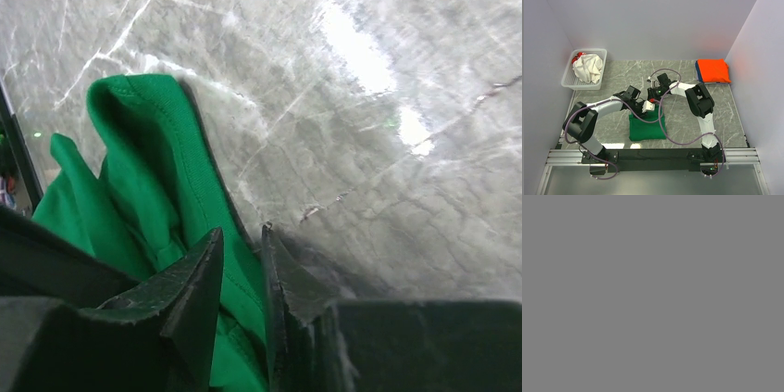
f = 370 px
- Which one's further back, pixel (497, 85) or pixel (378, 123)? Answer in a sentence.
- Of pixel (497, 85) and pixel (378, 123), the one farther from the camera is pixel (378, 123).
- At what distance from the camera does the green t-shirt at pixel (137, 148) appear? Roughly is fine. Answer in a sentence.
- The distance from the camera to the green t-shirt at pixel (137, 148) comes out to 19cm.
- Roughly how far is pixel (355, 80) from the green t-shirt at pixel (137, 148) in the actual scene? Roughly is fine. Answer in a sentence.
- From pixel (355, 80) to the green t-shirt at pixel (137, 148) it is 12cm.
- Distance of pixel (107, 161) from the lens? Roughly is fine. Tell me briefly.
- From the viewpoint of this photo, pixel (107, 161) is 20cm away.
- Looking at this photo, is pixel (163, 104) farther from the camera than pixel (355, 80)? Return a boolean.
- true
- Could you estimate how far pixel (127, 130) is from the camera? Roughly is fine. Tell me briefly.
- The depth of pixel (127, 130) is 19cm.
- Pixel (85, 267): more than 30cm from the lens or not? Return a boolean.
- false
